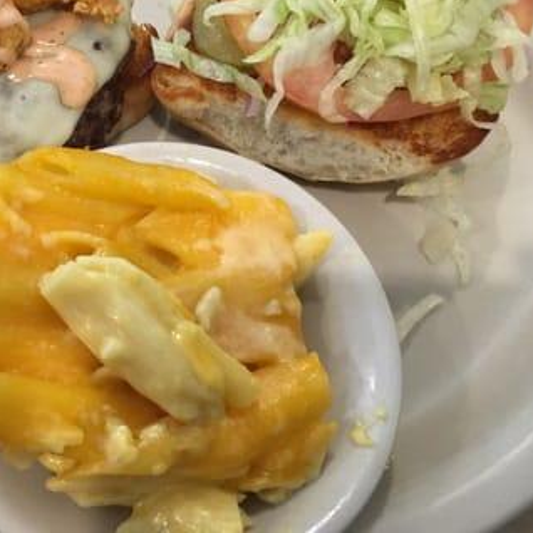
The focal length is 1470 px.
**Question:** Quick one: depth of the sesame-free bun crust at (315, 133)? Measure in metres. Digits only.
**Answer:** 0.449

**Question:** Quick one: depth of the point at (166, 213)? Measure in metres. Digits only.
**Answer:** 0.367

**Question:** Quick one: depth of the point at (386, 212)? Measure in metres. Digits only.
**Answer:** 0.460

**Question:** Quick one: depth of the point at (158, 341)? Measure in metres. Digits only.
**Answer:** 0.337

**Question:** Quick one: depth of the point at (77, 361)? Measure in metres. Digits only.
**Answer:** 0.349

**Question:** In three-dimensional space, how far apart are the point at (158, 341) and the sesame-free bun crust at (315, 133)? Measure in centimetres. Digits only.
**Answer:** 13.4

